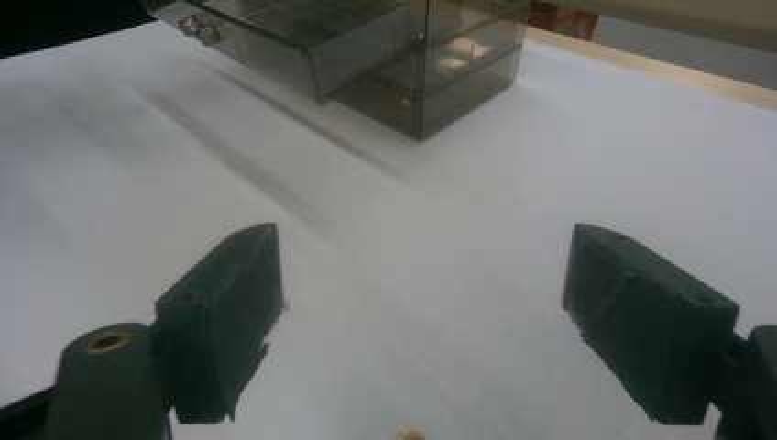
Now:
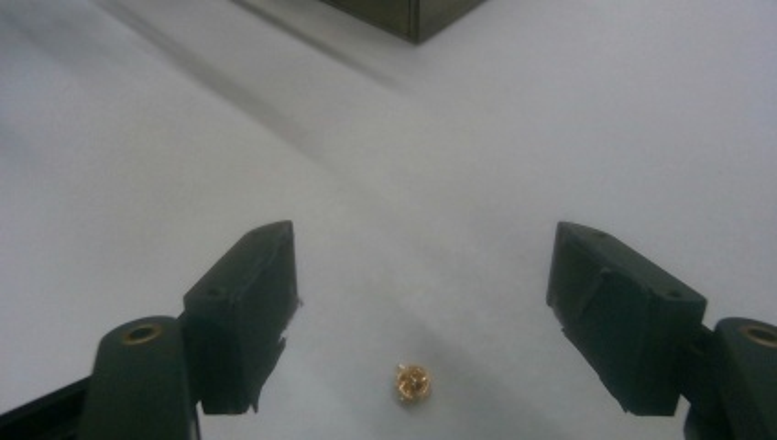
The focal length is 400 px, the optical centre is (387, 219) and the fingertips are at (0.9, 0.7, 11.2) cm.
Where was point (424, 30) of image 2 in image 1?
[426, 129]
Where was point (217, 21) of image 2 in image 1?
[247, 115]
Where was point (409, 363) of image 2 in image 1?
[409, 429]
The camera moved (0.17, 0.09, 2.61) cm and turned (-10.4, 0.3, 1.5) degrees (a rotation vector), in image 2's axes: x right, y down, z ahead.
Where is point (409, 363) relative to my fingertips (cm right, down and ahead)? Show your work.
Same point in image 1: (409, 429)
Lens distortion: small
Without the rotation = (409, 429) rotated by (10.4, -0.3, -1.5) degrees = (410, 343)
Parallax in y = 343 - 363 = -20 px
Pixels from centre = 343 - 219 = 124 px
Depth = (focal length * move down - pixels from centre * move ahead) / parallax = (400 * 0.09 - 124 * 2.61) / (-20) = (36 - 323.64) / (-20) = -287.64 / (-20) = 14.4 cm
Right of the camera = (x - centre x) * depth / focal length = (409 - 387) * 14.4 / 400 = 0.8 cm
Down from the camera = (y - centre y) * depth / focal length = (363 - 219) * 14.4 / 400 = 5.2 cm
Offset = (right, down, depth) - fingertips = (0.8, 5.2, 14.4) - (0.9, 0.7, 11.2) = (-0.1, 4.5, 3.2) cm
If I closed now, would that point be between the fingertips? no
